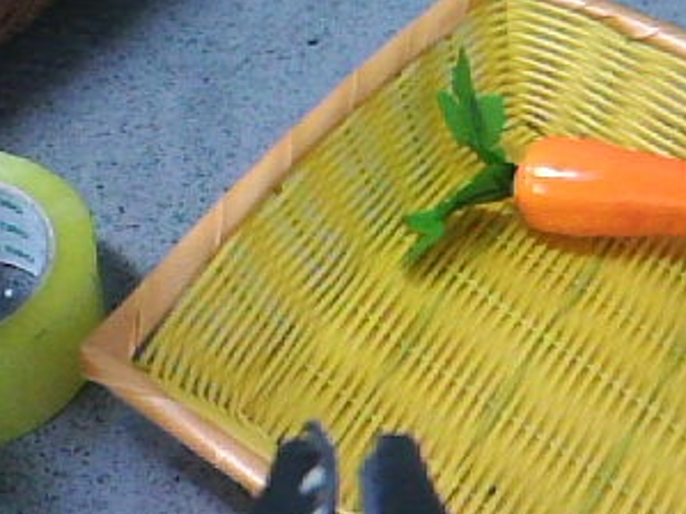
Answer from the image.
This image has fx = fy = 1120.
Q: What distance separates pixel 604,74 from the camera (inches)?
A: 19.6 inches
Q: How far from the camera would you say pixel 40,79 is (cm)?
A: 54.3 centimeters
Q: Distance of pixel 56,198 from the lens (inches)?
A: 16.9 inches
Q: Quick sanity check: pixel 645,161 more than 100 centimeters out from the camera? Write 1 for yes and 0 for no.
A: 0
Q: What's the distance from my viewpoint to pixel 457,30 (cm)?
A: 49.2 centimeters
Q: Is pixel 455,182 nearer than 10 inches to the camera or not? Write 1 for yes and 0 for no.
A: 0
